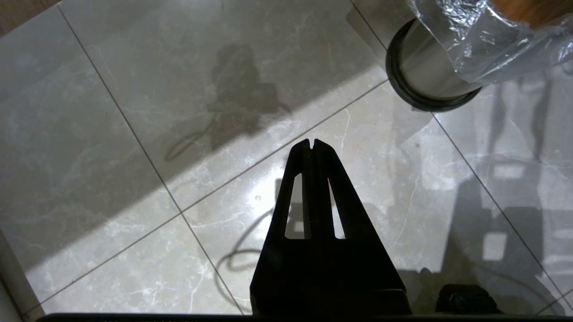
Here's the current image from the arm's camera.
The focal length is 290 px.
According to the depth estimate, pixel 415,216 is 65.6 centimeters from the camera.
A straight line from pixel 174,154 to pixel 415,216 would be 57.1 centimeters long.
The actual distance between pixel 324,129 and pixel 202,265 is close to 41.9 centimeters.
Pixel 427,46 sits 54.3 centimeters from the camera.
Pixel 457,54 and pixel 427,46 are 15.9 centimeters apart.
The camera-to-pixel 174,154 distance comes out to 68.2 centimeters.
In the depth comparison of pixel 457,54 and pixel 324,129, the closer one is pixel 457,54.
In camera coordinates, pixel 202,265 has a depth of 65.7 centimeters.
